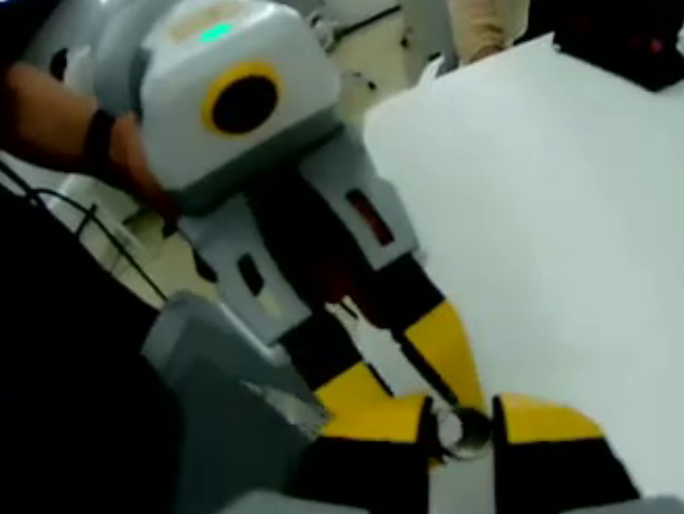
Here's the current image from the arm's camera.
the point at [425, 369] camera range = 0.149 metres
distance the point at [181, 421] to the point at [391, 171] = 0.380 metres
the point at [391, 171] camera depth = 0.532 metres
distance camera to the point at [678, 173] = 0.292 metres
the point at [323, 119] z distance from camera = 0.158 metres
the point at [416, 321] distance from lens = 0.148 metres
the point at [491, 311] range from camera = 0.326 metres
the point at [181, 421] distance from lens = 0.282 metres
